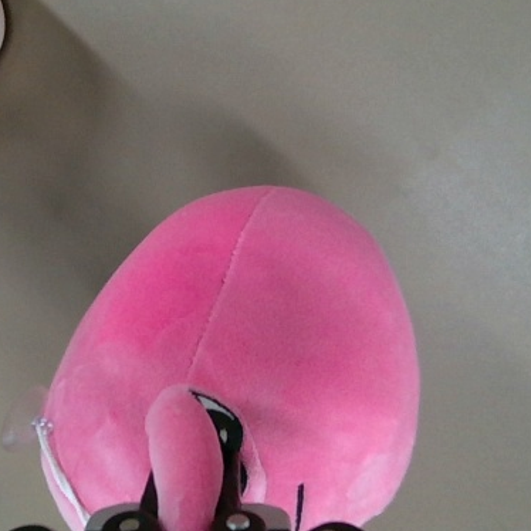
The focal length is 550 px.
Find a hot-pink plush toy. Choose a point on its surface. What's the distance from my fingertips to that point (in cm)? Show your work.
Where the fingertips would meet: pixel (197, 479), depth ≈ 16.4 cm
Hot-pink plush toy: pixel (260, 301), depth ≈ 19.6 cm
Forward = object depth − fingertip depth = 19.6 − 16.4 = 3.2 cm
Right of the fingertips ≈ 2.0 cm
Down from the fingertips ≈ -5.2 cm
Distance = √(forward² + right² + down²) = √(3.2² + 2.0² + (-5.2)²) = 6.4 cm
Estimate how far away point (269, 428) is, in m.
0.17
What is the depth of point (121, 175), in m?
0.47
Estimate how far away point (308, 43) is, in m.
0.40
